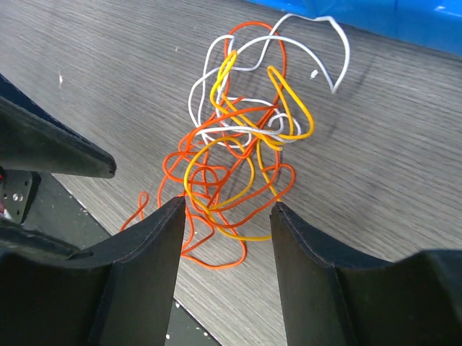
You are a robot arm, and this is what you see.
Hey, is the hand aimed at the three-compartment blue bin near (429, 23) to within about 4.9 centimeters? no
